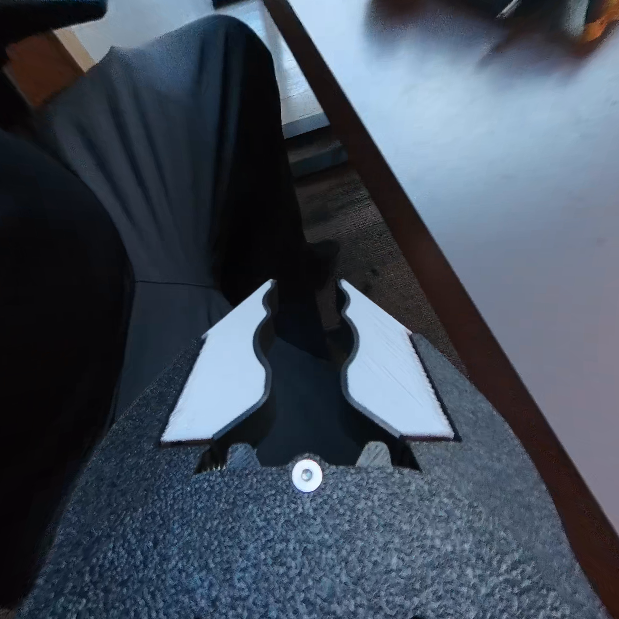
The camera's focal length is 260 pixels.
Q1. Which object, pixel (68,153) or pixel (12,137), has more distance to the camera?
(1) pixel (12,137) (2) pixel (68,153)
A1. 2

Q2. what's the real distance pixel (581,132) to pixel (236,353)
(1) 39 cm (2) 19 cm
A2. 2

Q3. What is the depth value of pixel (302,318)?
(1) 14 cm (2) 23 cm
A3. 2

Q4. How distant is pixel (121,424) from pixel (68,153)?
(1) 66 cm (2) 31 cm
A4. 2

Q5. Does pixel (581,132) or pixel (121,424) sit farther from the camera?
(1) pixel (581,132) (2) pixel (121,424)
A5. 1

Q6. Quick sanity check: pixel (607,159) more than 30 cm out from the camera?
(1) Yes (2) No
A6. 2

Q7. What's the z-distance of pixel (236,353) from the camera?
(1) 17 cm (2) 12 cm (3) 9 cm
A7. 3

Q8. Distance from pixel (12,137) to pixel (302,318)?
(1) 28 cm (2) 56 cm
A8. 1

